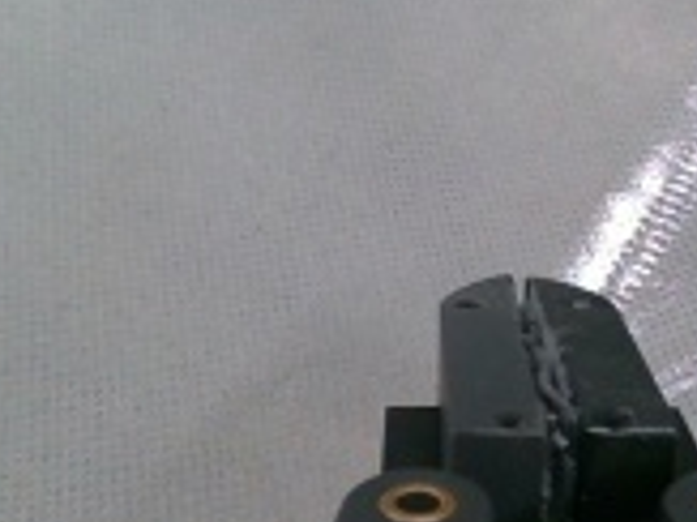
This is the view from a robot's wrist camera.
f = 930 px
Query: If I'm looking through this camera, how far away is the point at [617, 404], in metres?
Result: about 0.079 metres
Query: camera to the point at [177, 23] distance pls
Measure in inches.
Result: about 6.2 inches
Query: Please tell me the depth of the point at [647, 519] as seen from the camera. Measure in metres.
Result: about 0.075 metres
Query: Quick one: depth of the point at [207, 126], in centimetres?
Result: about 14.9 centimetres
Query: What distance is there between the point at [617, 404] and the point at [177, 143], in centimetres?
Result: about 9.0 centimetres
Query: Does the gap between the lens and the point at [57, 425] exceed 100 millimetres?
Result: yep
